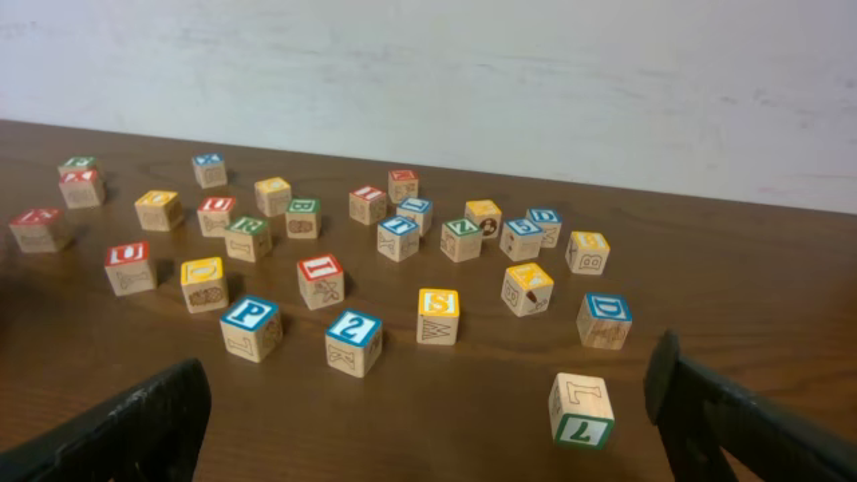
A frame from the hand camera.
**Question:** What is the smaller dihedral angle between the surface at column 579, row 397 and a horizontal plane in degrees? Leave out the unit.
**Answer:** 1

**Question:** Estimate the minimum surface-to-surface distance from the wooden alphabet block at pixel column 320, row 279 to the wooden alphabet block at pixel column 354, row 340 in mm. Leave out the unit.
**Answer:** 46

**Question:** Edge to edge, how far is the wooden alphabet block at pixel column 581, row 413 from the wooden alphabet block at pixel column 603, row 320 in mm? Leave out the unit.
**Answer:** 62

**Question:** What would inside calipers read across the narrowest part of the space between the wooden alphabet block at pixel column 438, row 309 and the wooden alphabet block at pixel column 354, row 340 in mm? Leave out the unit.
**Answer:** 30

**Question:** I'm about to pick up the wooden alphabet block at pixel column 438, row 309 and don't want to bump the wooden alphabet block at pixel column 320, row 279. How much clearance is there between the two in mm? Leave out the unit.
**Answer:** 64

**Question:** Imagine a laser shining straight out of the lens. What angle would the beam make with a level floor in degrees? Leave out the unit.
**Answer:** 33

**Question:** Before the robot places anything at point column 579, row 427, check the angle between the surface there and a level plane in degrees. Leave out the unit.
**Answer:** 89

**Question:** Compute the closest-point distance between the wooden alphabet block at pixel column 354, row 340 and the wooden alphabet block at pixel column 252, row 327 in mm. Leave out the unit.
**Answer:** 38

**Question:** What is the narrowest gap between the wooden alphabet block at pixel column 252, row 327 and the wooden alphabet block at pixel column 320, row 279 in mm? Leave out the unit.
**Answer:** 35

